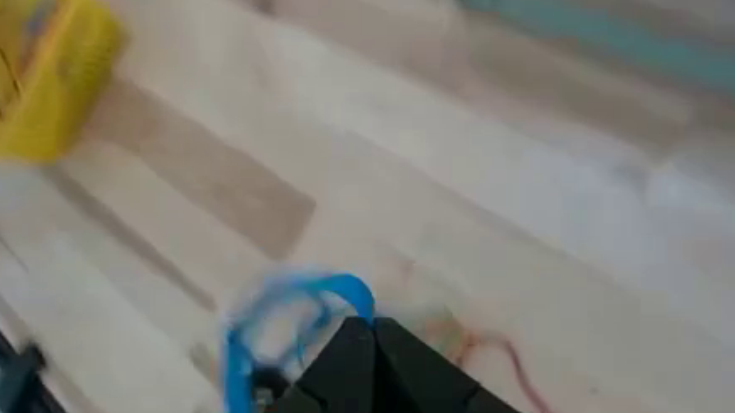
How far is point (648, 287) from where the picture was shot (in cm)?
26.1

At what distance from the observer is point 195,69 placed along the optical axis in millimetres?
393

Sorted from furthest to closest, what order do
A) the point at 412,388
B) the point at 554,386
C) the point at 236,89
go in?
1. the point at 236,89
2. the point at 554,386
3. the point at 412,388

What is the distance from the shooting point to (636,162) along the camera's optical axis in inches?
10.82

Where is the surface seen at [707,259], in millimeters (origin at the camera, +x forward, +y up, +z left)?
(255, -24, -151)

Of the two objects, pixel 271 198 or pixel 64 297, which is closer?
pixel 271 198

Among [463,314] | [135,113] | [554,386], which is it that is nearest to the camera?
[554,386]

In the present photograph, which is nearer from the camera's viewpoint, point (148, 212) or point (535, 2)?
point (535, 2)

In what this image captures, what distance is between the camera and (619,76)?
0.940ft

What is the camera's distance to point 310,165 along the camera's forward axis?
34.1cm

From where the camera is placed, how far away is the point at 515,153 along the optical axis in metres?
0.297

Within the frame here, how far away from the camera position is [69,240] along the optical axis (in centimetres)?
40.8

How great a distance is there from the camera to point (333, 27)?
0.356m

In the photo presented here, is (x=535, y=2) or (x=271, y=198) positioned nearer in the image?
(x=535, y=2)

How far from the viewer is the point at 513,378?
27.3 cm

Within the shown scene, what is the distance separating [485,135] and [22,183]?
38.4 centimetres

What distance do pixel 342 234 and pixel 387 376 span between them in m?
0.244

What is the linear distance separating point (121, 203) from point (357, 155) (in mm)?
190

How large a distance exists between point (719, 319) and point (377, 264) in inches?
6.36

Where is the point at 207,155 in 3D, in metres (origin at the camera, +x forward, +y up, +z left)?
(0.374, 0.035, 0.111)

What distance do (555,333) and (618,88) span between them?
125 mm

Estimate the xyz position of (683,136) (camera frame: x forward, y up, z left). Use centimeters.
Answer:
(27.0, 3.2, -14.6)
